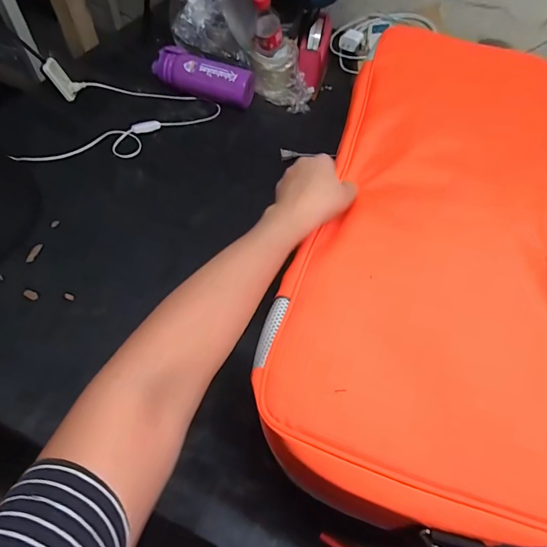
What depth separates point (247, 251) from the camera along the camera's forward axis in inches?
12.68

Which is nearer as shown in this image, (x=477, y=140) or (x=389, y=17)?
(x=477, y=140)

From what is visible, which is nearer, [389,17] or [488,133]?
[488,133]

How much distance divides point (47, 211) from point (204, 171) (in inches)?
11.42

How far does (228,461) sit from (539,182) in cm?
48.7

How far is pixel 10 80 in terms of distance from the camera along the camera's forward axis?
99.7cm

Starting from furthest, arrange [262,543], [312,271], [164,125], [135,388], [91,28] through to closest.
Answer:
[91,28] → [164,125] → [262,543] → [312,271] → [135,388]

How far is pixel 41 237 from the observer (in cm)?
62.7

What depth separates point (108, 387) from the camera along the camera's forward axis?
0.25 metres

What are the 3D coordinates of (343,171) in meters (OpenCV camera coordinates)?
(0.084, -0.123, 0.448)

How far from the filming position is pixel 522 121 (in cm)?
48.9

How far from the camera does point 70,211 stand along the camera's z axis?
652 mm

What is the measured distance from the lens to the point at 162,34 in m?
0.93

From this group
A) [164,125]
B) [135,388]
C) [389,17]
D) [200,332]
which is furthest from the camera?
[389,17]

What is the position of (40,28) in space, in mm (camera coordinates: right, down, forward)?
(-713, -749, 1134)

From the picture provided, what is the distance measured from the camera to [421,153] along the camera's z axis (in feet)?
1.45

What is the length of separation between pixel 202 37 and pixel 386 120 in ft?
1.75

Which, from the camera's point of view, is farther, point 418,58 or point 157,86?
point 157,86

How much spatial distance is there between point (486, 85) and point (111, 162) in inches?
25.62

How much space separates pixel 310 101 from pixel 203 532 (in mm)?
846

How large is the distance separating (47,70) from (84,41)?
1.232 feet

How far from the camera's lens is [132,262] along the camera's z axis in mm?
632

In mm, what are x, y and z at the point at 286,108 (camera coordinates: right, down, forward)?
(30, -384, 865)
